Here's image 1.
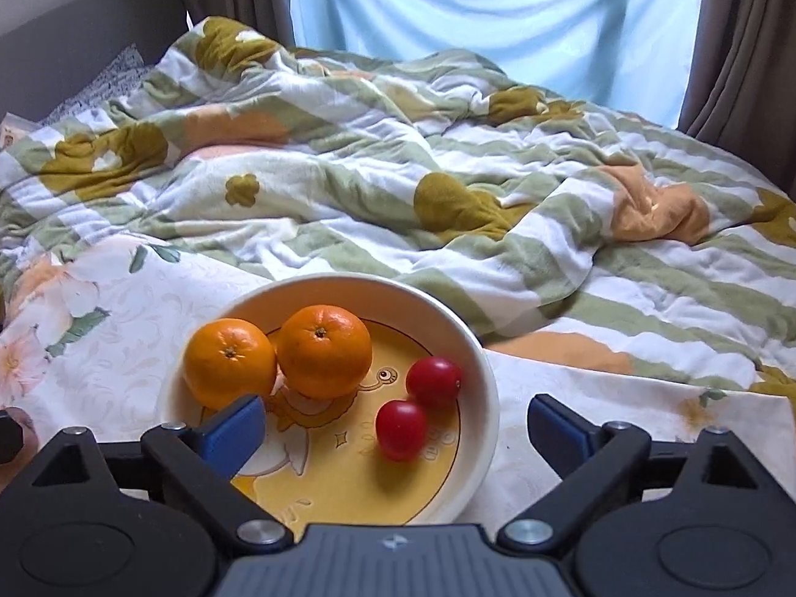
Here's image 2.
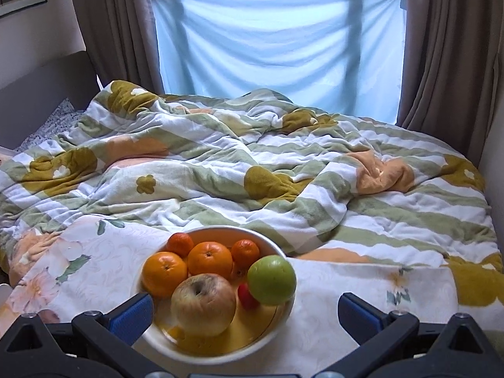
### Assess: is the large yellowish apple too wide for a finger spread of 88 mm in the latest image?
no

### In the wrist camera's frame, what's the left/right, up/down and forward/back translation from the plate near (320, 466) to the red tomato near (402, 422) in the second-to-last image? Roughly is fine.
right 46 mm, up 30 mm, back 8 mm

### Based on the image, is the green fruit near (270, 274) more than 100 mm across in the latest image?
no

